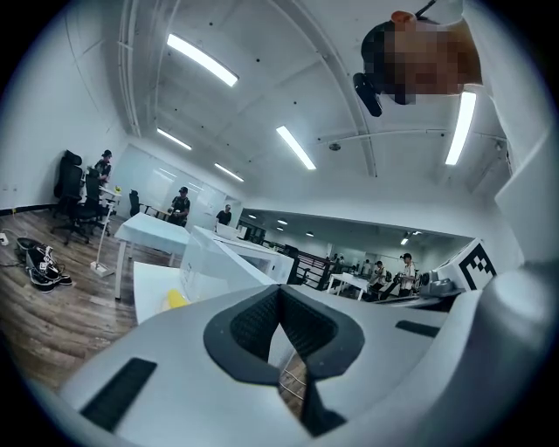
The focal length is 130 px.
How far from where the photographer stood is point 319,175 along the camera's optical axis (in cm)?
392.0

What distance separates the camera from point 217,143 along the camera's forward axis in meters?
4.20

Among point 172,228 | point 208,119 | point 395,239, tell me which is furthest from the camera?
point 395,239

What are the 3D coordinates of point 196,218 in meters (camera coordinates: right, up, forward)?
(-3.173, 0.085, 4.630)

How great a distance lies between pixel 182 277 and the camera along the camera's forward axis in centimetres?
47.5

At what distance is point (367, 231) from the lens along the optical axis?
4.24m

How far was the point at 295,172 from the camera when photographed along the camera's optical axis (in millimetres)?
4545

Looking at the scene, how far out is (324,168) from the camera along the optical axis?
3.70m

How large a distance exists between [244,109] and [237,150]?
206.6 cm

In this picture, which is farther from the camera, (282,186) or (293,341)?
(282,186)

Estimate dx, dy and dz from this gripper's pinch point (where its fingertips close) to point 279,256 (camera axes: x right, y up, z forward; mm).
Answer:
(-7, -120, 520)

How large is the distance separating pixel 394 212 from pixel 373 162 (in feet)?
4.03

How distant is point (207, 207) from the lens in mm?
4928

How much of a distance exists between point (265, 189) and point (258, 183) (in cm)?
62.3

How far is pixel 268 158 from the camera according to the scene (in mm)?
4399

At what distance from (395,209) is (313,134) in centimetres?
259.0

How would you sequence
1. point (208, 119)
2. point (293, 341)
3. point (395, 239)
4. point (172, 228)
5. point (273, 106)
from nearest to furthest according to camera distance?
1. point (293, 341)
2. point (172, 228)
3. point (273, 106)
4. point (208, 119)
5. point (395, 239)

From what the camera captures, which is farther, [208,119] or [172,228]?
[208,119]

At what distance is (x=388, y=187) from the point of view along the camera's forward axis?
102.57 inches

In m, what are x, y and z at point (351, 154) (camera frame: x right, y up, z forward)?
(1.779, 1.638, 2.778)

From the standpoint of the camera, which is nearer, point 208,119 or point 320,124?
point 320,124

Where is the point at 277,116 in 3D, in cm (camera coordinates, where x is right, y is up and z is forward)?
(-3.4, 244.8, 260.6)

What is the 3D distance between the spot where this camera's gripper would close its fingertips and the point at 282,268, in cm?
53.4

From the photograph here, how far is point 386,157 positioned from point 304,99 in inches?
86.07

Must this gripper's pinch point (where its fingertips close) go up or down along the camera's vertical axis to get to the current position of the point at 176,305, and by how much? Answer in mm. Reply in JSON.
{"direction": "down", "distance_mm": 202}

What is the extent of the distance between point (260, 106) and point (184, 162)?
3.47 m

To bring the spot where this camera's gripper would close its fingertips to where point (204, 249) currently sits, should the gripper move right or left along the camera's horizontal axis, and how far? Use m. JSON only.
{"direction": "left", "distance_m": 0.231}
